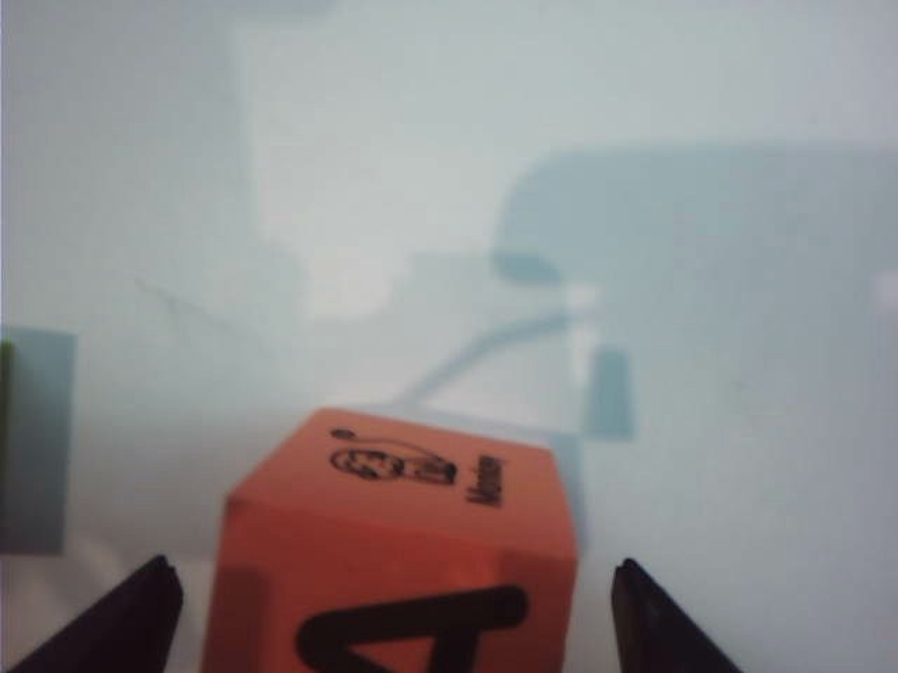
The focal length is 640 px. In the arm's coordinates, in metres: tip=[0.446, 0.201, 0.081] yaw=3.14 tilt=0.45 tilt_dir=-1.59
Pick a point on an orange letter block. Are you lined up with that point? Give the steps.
Orange letter block: at (400, 562)
Going straight down, the gripper lands at: (397, 582)
Error right in the image ≈ 0.001 m
Error up in the image ≈ 0.009 m
Image right, in the arm's axes = (cos(yaw), sin(yaw)) = (cos(3.14), sin(3.14)) = (-1.000, 0.002)
Image up, in the arm's axes = (-sin(yaw), cos(yaw)) = (-0.002, -1.000)
Move = error right · image right + error up · image up = 0.001 · (-1.000, 0.002) + 0.009 · (-0.002, -1.000) = (-0.001, -0.009) m
New position = tip + move = (0.446, 0.201) + (-0.001, -0.009) = (0.445, 0.192) m
Distance to move = √((-0.001)² + (-0.009)²) = 0.009 m
Lined up (within 0.02 m)? 0.009 < 0.02, so yes
